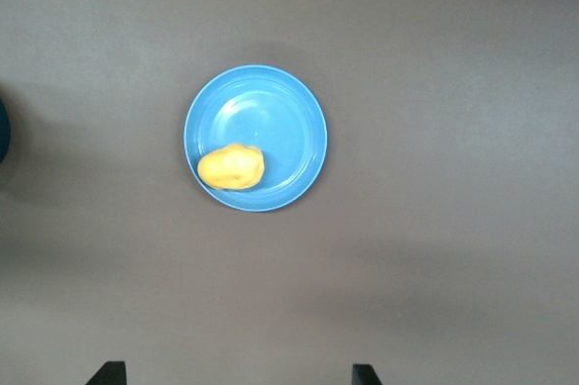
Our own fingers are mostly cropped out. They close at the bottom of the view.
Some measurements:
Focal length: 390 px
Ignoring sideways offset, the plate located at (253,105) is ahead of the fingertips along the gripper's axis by 40.1 centimeters.
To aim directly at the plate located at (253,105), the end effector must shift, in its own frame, up.
